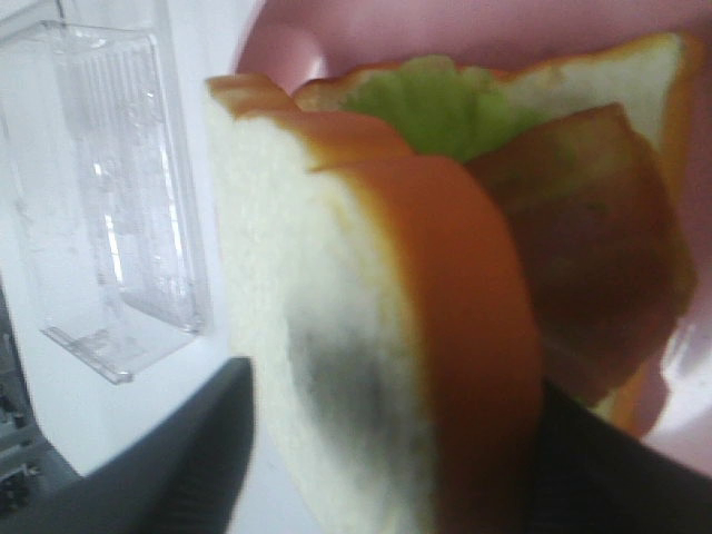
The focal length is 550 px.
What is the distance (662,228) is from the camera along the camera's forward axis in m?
0.111

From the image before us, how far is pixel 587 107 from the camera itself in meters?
0.118

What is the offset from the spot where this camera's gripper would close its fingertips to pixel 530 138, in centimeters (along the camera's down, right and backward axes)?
(-5.5, 3.8, -0.4)

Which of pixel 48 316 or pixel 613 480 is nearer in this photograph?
pixel 613 480

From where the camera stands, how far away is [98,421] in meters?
0.514

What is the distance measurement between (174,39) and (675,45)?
230 millimetres

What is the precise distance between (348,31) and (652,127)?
0.092 metres

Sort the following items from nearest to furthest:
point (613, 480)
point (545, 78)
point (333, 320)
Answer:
point (613, 480), point (333, 320), point (545, 78)

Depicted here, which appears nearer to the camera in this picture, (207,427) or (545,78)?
(207,427)

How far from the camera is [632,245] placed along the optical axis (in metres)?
0.114

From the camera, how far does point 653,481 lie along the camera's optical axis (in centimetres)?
7.0

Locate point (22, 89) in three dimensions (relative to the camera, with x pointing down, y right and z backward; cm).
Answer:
(-11.6, -24.5, -41.4)

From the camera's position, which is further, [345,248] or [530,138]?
[530,138]

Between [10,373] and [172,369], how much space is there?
3.598m

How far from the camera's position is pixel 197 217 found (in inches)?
11.82

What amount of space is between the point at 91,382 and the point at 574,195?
49.1 cm

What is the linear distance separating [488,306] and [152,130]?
27.3cm

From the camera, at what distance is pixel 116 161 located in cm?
35.0

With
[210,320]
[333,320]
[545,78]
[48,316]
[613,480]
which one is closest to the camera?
[613,480]

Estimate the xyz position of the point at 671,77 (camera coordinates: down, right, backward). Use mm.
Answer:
(-32, 60, -106)

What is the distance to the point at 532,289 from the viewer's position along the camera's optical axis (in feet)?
0.423

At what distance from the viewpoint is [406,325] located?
7.6 centimetres

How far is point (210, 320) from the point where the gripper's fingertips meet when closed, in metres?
0.215

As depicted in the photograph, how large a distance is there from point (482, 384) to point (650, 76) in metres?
0.069

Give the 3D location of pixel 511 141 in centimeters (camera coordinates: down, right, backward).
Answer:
(-2.4, 3.6, -12.9)

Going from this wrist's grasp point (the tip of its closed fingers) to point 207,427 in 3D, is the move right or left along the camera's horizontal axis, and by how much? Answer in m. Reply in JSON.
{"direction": "left", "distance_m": 0.024}

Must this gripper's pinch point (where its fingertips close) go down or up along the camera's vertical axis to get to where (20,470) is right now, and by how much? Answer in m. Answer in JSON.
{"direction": "down", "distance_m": 1.363}
